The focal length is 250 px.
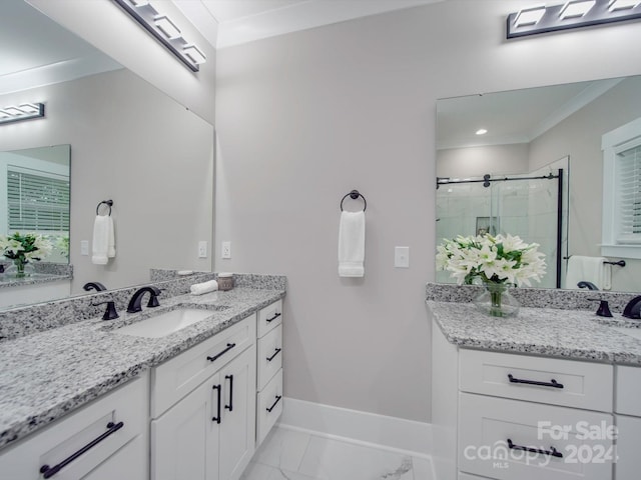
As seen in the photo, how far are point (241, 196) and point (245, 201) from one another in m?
0.05

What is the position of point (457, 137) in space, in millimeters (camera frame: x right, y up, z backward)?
(790, 593, -1459)

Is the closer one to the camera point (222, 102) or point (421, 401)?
point (421, 401)

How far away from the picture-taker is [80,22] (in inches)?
42.7

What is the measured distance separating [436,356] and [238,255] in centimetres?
139

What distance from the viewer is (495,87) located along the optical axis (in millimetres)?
1398

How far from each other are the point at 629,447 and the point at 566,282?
0.75 meters

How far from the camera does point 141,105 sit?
1.35 meters

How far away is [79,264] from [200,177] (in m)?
0.89

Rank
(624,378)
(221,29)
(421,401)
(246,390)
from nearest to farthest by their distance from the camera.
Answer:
1. (624,378)
2. (246,390)
3. (421,401)
4. (221,29)

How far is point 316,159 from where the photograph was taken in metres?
1.65

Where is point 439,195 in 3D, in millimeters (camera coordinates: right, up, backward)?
(693, 260, -1473)

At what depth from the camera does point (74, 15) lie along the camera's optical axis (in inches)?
41.9

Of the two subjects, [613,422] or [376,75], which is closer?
[613,422]

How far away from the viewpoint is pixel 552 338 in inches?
37.0

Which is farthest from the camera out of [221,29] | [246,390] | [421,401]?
[221,29]

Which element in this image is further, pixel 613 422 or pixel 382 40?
pixel 382 40

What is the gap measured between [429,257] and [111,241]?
1677mm

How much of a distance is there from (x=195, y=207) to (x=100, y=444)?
138cm

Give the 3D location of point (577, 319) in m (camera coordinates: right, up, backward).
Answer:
(1.19, -0.37, -1.17)

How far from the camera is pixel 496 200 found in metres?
1.43

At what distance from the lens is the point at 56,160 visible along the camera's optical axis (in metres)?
1.06

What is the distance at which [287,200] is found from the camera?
171 cm
